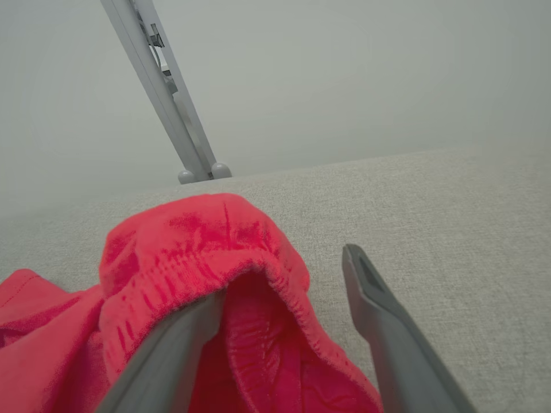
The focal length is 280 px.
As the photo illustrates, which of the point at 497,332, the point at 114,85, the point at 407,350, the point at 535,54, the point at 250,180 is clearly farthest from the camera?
the point at 114,85

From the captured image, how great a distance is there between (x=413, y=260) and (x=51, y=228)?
368 millimetres

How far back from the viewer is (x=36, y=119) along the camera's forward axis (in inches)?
23.05

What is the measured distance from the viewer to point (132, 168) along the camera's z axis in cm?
64.9

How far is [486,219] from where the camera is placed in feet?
0.649

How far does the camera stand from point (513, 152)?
261 mm

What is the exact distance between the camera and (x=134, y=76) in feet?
1.716

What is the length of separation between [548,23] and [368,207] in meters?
0.462

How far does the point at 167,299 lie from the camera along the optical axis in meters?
0.073

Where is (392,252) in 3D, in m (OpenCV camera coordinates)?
(0.080, 0.031, 0.190)

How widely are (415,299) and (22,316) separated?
232 millimetres

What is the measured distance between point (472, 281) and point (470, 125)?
0.472 metres

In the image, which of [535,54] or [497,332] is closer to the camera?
[497,332]

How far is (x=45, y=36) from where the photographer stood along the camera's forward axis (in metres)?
0.489

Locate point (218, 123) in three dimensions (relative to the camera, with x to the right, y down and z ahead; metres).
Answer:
(-0.112, -0.164, 0.575)

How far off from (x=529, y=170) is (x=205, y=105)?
50.3cm

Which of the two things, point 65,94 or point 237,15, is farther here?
point 65,94

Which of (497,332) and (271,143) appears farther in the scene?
(271,143)

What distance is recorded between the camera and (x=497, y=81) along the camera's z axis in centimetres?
46.6

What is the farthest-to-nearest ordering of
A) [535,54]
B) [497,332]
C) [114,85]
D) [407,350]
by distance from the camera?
[114,85]
[535,54]
[497,332]
[407,350]

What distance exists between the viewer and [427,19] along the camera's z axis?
429 mm

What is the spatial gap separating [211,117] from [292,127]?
159mm

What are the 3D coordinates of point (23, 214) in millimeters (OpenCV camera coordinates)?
(-330, 11, 369)
